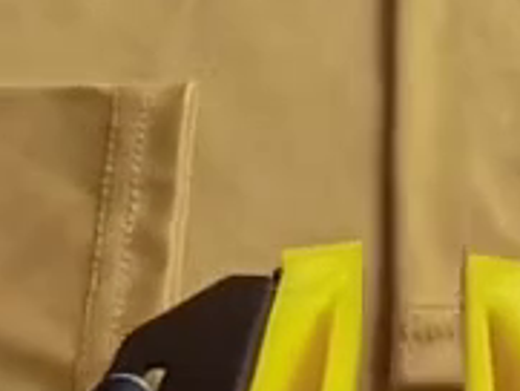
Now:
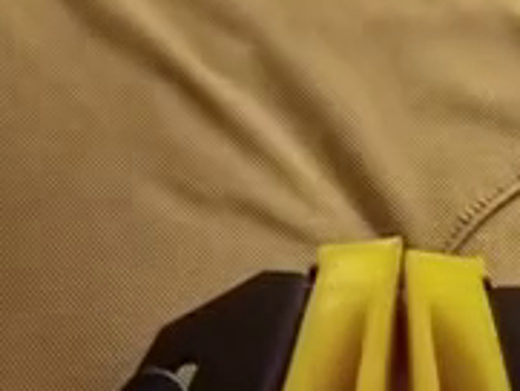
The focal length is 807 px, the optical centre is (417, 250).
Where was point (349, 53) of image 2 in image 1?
out of view
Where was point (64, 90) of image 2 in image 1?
out of view
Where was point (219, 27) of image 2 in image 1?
out of view
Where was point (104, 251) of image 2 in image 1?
out of view
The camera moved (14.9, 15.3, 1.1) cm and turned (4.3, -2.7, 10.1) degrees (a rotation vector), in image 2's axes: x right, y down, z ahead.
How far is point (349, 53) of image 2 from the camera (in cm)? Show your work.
Same point in image 1: out of view, so can't triangulate
Depth by eye ≈ 21.5 cm
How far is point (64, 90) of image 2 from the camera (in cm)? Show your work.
Same point in image 1: out of view, so can't triangulate
Depth by eye ≈ 19.8 cm
